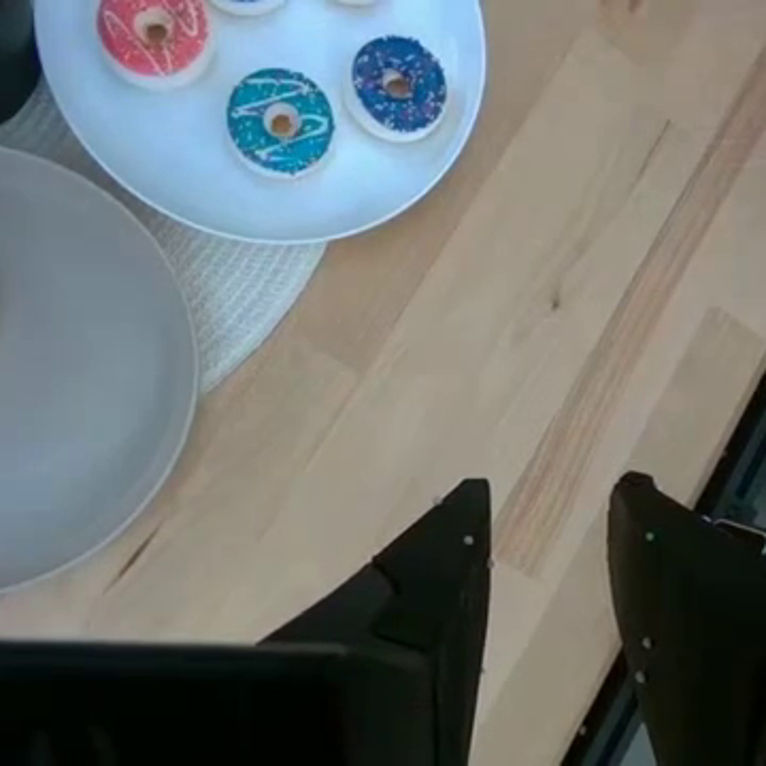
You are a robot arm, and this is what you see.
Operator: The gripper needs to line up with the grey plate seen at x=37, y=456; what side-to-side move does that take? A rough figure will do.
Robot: I'd say 197 mm to the left.
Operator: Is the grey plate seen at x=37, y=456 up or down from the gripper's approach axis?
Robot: The gripper should go down.
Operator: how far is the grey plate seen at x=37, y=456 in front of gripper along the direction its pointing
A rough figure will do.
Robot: The grey plate seen at x=37, y=456: 172 mm.
